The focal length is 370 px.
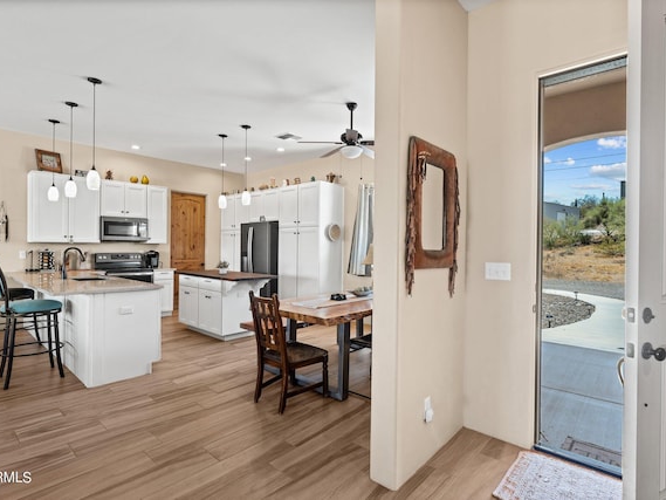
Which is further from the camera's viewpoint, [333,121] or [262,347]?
[333,121]

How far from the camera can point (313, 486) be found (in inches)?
74.1

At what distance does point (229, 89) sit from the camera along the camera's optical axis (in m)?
3.72

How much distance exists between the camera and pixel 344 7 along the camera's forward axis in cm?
245

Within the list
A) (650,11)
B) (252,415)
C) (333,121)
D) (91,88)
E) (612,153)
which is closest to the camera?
(650,11)

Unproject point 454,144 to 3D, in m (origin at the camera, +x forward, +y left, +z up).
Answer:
(2.35, -0.77, 0.67)

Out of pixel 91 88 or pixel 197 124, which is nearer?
pixel 91 88

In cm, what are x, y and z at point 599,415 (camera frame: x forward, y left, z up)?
(231, -163, -101)

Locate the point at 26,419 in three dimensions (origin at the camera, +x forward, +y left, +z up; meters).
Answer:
(2.52, 2.15, -1.19)

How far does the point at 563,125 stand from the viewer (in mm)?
2323

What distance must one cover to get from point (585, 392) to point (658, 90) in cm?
178

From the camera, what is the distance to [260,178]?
24.9ft

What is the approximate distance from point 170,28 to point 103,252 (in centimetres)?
443

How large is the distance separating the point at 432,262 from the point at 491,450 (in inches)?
47.5

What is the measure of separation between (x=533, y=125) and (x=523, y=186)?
14.3 inches

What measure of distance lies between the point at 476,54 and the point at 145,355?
3.70 metres

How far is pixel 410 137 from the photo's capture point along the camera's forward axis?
190cm

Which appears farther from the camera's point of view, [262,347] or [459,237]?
[262,347]

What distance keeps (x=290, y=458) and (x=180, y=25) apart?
3.01m

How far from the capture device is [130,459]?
209cm

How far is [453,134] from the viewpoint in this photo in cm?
234

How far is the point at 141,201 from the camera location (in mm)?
6050

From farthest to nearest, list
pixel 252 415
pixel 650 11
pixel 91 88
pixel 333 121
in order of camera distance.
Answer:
pixel 333 121 > pixel 91 88 > pixel 252 415 > pixel 650 11
